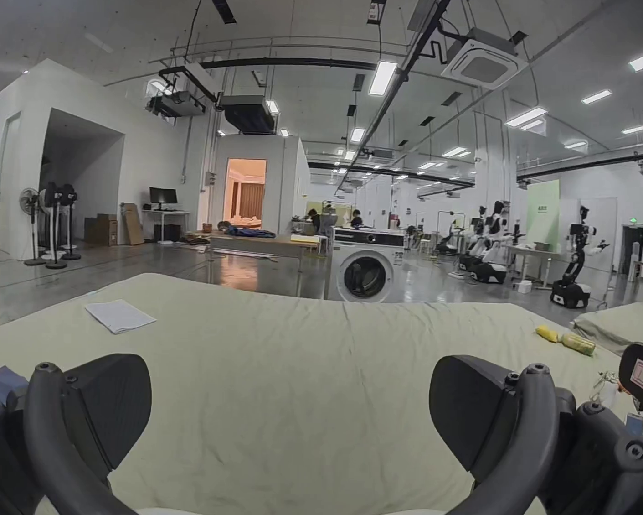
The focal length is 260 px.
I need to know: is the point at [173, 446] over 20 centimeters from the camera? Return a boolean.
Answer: True
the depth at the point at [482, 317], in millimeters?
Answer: 992 millimeters.
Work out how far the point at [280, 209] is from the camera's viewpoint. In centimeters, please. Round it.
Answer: 681 centimeters.
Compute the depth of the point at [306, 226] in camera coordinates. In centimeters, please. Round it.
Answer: 651 centimeters.
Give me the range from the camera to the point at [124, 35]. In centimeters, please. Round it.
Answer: 344 centimeters.
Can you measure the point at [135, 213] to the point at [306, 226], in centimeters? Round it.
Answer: 411 centimeters.
